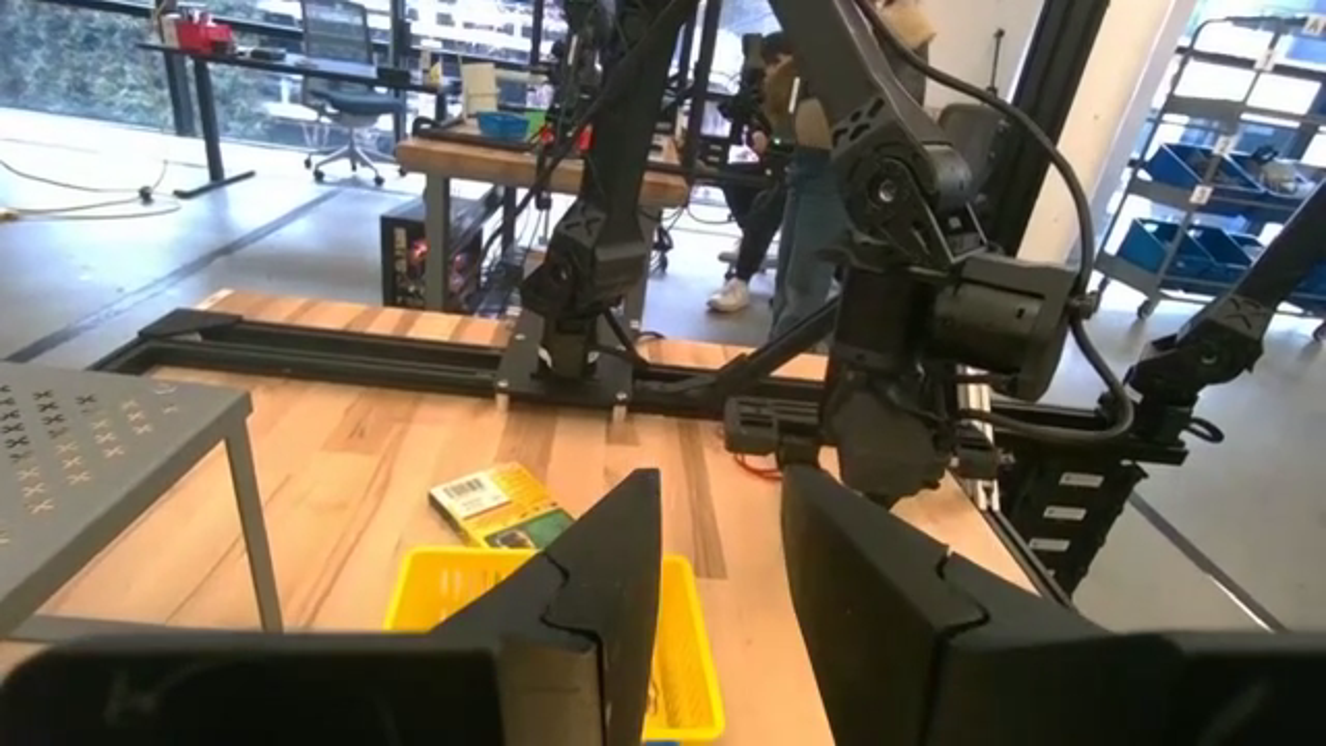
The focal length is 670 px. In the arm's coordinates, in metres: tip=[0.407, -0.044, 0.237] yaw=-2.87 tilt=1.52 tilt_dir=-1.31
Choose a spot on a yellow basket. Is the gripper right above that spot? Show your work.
Yellow basket: pixel (448, 572)
Where the gripper would land: below the image
Offset right in the image ~ -0.105 m
Offset up in the image ~ 0.197 m
Image right, in the arm's axes = (cos(yaw), sin(yaw)) = (cos(-2.87), sin(-2.87)) = (-0.963, -0.268)
Image up, in the arm's axes = (-sin(yaw), cos(yaw)) = (0.268, -0.963)
Move = offset right * image right + offset up * image up = -0.105 * (-0.963, -0.268) + 0.197 * (0.268, -0.963) = (0.154, -0.162) m
New position = tip + move = (0.407, -0.044) + (0.154, -0.162) = (0.561, -0.206) m
Length of the move = sqrt(0.154**2 + (-0.162)**2) = 0.224 m
Lined up (within 0.02 m)? 0.224 >= 0.02, so no
